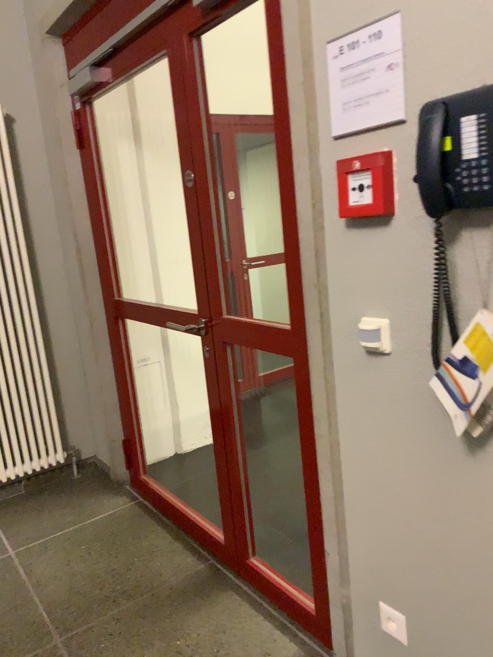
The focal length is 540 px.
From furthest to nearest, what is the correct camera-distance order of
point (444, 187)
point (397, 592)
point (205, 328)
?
1. point (205, 328)
2. point (397, 592)
3. point (444, 187)

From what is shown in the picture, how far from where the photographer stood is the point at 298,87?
1.34 metres

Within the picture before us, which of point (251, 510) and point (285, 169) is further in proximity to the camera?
point (251, 510)

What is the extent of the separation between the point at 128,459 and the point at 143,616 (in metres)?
1.01

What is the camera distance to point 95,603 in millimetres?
2133

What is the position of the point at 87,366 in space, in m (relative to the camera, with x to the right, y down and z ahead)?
(-0.95, 0.27, 3.25)

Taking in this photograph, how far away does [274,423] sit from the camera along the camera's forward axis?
12.4ft

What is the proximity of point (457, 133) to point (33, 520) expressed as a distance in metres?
2.73

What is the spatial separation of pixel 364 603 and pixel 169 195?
95.0 inches

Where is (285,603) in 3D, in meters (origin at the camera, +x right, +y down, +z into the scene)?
(0.14, 1.02, 1.96)

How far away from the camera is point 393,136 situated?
1.17 meters

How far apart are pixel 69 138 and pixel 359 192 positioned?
210cm

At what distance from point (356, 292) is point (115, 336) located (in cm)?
181

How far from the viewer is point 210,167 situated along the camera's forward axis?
1.93m

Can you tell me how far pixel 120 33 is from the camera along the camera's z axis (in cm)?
211

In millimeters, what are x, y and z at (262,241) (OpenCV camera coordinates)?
(137, -664, 4508)

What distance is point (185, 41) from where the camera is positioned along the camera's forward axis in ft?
5.99

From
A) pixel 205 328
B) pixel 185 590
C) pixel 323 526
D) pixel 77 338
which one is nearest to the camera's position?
pixel 323 526

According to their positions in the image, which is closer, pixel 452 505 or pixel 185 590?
pixel 452 505

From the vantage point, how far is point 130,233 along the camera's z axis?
3143 mm

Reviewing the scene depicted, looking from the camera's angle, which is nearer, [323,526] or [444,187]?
[444,187]

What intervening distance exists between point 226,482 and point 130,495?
100 centimetres

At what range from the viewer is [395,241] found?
1213 mm
